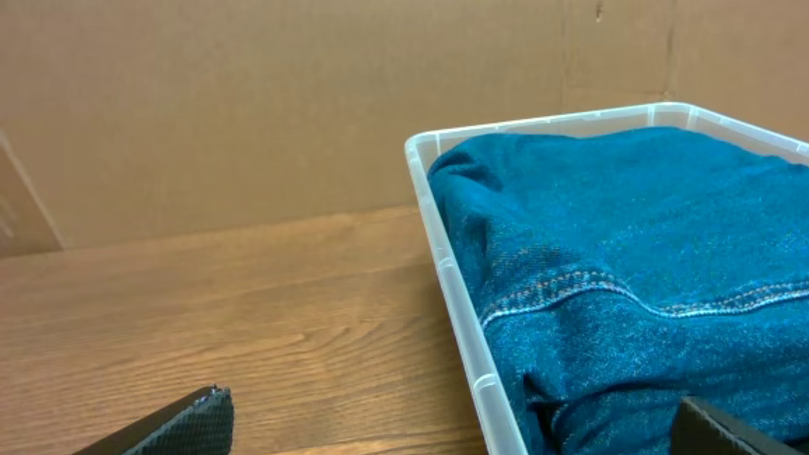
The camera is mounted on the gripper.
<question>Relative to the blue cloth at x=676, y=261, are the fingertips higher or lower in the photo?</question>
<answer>lower</answer>
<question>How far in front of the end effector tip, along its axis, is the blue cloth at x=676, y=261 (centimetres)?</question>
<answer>approx. 13.1 centimetres</answer>
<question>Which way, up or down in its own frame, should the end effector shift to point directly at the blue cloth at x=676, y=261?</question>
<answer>down</answer>
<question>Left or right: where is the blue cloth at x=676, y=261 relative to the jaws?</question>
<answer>right</answer>
